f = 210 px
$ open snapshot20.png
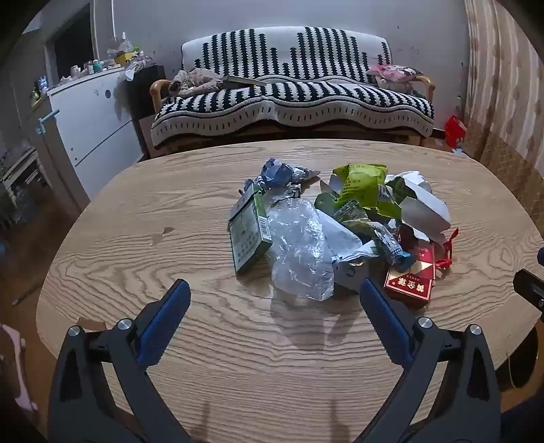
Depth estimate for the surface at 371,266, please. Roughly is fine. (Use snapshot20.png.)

8 inches.

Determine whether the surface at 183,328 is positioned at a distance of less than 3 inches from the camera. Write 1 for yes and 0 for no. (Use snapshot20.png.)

0

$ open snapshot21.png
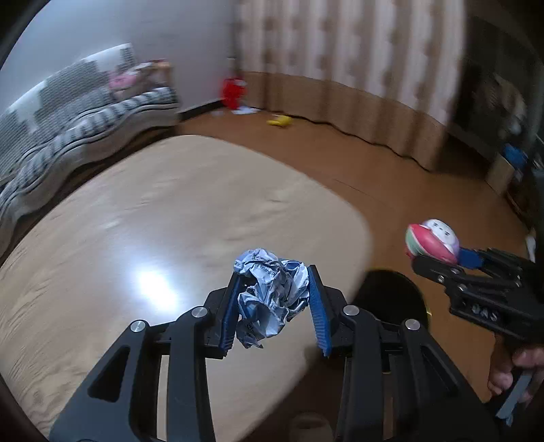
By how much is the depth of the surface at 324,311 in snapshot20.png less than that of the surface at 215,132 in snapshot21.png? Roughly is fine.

53 inches.

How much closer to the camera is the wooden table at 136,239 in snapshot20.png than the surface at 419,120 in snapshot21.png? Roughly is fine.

33 inches.

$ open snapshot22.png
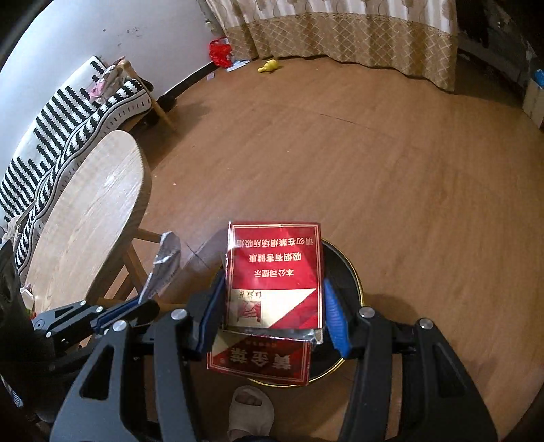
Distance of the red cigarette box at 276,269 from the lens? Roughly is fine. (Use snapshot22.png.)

4 inches.

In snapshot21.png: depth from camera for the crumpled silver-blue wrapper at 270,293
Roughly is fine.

4 inches.

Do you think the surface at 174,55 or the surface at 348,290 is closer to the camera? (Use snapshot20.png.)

The surface at 348,290.

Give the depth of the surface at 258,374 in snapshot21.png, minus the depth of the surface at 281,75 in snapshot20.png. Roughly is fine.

-41 inches.

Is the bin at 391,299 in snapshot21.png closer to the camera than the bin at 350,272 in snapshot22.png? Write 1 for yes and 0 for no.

0

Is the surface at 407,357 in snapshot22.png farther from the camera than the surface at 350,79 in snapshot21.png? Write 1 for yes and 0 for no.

0

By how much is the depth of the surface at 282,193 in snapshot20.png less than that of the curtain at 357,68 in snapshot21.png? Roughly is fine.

36 inches.

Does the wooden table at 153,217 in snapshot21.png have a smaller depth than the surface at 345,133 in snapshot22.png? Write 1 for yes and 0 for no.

1

